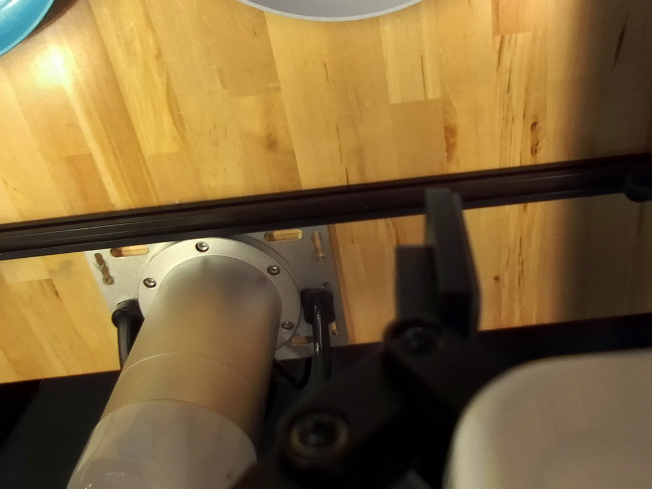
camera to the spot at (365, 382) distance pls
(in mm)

It's about 102 mm away.

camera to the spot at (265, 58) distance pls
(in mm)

It's about 417 mm away.

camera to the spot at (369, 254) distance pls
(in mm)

It's about 495 mm away.

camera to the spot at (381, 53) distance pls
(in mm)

It's about 410 mm away.

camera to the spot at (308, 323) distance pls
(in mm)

It's about 527 mm away.

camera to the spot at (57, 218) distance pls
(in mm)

It's about 494 mm away.

